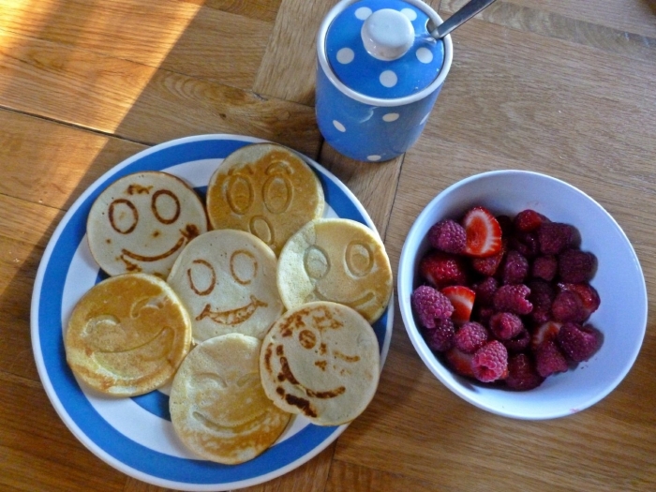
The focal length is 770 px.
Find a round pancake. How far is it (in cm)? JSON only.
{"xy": [224, 401], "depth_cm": 49.8}
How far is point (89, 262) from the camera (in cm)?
51.8
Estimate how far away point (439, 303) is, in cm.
46.7
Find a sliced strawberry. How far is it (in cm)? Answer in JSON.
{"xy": [482, 232], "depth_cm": 48.9}
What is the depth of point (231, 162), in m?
0.525
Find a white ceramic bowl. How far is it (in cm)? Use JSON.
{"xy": [605, 281], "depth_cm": 48.5}
